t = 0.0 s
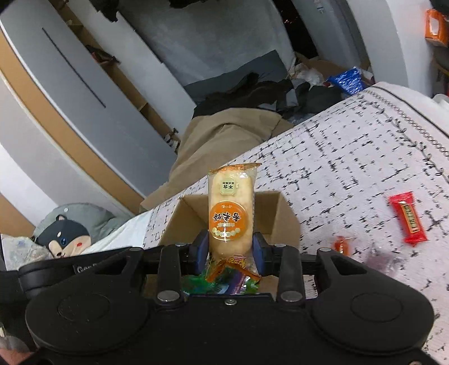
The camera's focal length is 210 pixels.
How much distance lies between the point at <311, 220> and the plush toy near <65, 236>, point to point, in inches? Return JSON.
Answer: {"estimate_in": 33.5}
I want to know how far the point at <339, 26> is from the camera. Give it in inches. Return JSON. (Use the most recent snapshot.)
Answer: {"estimate_in": 31.4}
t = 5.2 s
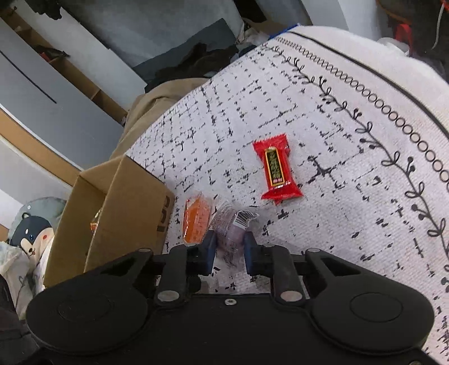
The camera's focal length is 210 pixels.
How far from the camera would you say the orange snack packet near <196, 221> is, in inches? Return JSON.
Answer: {"estimate_in": 8.3}
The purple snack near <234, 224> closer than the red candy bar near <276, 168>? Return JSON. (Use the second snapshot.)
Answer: {"estimate": true}
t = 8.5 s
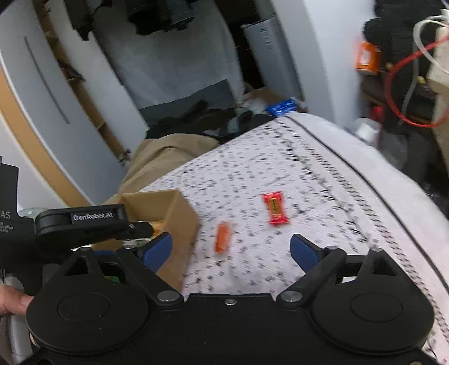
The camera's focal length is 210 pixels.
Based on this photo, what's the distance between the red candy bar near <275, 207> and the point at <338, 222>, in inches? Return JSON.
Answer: {"estimate_in": 4.1}
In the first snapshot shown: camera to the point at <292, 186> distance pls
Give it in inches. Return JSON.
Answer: {"estimate_in": 13.3}
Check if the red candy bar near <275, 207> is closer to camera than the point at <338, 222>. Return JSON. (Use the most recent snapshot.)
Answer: {"estimate": false}
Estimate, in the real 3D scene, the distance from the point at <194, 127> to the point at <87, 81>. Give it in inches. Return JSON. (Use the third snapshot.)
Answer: {"estimate_in": 44.5}
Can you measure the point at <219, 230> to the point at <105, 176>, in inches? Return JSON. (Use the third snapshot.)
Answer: {"estimate_in": 49.8}
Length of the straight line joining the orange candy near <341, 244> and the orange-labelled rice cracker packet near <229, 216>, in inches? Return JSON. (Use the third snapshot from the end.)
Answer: {"estimate_in": 6.1}
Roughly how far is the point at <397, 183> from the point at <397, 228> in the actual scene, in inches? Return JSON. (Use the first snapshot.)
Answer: {"estimate_in": 2.7}
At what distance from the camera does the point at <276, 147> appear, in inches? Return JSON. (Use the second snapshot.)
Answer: {"estimate_in": 7.6}
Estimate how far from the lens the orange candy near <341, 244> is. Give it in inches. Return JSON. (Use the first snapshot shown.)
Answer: {"estimate_in": 8.3}
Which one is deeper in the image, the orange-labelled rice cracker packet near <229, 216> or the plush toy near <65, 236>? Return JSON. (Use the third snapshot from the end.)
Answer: {"estimate": "plush toy"}
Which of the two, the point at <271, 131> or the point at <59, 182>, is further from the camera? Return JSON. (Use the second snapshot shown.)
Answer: {"estimate": "point at <59, 182>"}
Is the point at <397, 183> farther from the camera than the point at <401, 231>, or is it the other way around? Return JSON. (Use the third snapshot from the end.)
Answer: {"estimate": "point at <397, 183>"}
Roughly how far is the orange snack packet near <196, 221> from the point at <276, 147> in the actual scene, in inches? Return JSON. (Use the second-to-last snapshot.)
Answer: {"estimate_in": 4.3}
